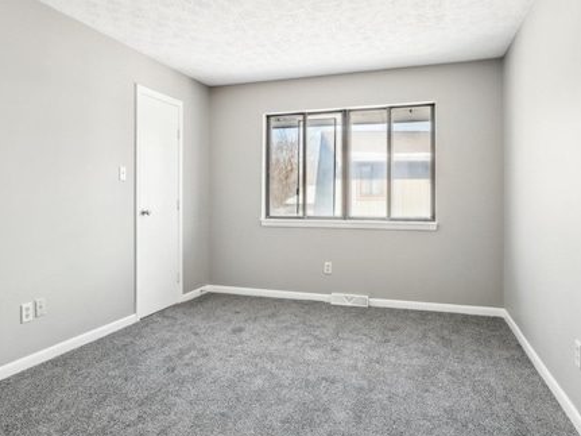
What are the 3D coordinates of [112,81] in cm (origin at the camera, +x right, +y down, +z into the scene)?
(-151, -115, 337)

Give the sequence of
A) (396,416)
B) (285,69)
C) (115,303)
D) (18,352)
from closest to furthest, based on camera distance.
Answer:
(396,416) → (18,352) → (115,303) → (285,69)

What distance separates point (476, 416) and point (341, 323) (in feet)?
5.48

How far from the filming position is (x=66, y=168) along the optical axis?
298 centimetres

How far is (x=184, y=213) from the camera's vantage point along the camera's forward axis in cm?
443

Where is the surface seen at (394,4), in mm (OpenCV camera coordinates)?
(710, -1470, 2793)

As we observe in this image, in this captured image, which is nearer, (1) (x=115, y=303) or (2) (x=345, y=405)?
(2) (x=345, y=405)

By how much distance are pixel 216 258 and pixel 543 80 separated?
367cm

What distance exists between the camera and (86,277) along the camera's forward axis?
3199 mm

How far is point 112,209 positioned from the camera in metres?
3.44

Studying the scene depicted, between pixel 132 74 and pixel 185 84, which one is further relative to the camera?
pixel 185 84

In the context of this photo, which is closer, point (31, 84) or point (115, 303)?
point (31, 84)

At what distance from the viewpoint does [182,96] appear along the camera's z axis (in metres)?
4.34

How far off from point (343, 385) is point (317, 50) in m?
2.76

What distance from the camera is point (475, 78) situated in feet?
13.1

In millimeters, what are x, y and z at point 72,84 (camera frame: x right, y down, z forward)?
(-1647, -1006, 2997)

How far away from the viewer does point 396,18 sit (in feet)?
9.87

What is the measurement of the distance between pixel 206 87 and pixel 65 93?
2.09m

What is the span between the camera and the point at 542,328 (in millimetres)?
2708

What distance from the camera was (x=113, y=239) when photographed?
347cm

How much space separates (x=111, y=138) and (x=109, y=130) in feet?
0.22

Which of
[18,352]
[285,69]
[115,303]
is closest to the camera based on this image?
[18,352]

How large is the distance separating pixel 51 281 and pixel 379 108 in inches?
136
